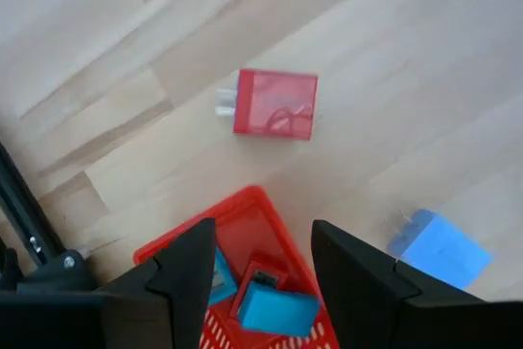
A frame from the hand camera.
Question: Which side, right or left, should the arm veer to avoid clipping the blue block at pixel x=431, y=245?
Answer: left

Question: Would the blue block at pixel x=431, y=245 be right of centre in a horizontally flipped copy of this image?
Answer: no

